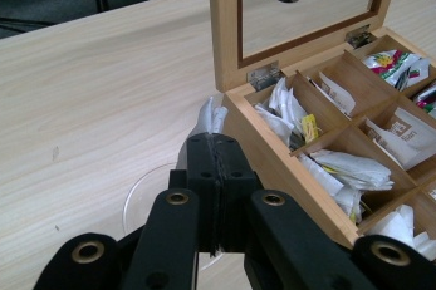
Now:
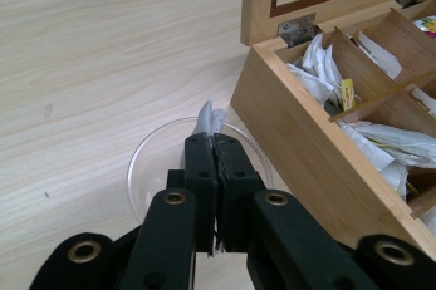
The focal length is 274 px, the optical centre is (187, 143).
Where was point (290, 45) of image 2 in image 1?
[258, 89]
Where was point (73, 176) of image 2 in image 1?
[79, 210]
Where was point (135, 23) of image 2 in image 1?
[128, 68]
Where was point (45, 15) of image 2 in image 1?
[50, 66]
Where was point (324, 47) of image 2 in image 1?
[288, 88]
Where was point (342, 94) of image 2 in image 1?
[303, 129]
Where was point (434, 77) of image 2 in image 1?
[383, 108]
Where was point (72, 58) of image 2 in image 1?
[74, 104]
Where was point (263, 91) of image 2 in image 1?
[237, 129]
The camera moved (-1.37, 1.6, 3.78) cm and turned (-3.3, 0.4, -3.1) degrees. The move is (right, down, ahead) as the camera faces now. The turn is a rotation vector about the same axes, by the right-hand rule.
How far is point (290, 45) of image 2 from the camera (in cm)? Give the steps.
In image 1: (258, 89)
Lens distortion: small
Corrected for the turn = (258, 89) rotated by (3.3, -0.4, 3.1) degrees = (260, 76)
Shift in y = 76 - 45 = 31 px
Pixels from centre = 76 - 143 = -67 px
Depth = (focal length * move down - pixels from centre * move ahead) / shift = (274 * 1.6 - (-67) * 3.78) / 31 = (438.4 - (-253.26)) / 31 = 691.66 / 31 = 22.3 cm
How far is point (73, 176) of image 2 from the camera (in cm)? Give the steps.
In image 1: (79, 210)
Lens distortion: small
Corrected for the turn = (79, 210) rotated by (3.3, -0.4, 3.1) degrees = (75, 188)
Shift in y = 188 - 176 = 12 px
Pixels from centre = 188 - 143 = 45 px
Depth = (focal length * move down - pixels from centre * move ahead) / shift = (274 * 1.6 - 45 * 3.78) / 12 = (438.4 - 170.1) / 12 = 268.3 / 12 = 22.4 cm
